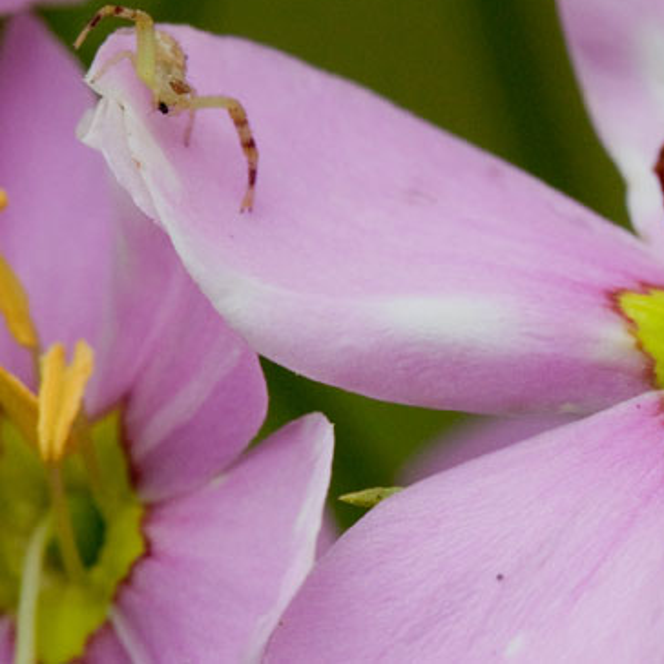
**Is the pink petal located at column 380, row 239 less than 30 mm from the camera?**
Nope.

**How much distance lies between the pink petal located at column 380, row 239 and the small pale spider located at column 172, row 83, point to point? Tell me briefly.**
About 7 mm apart.

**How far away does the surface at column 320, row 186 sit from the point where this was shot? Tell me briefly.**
Looks like 71 mm.

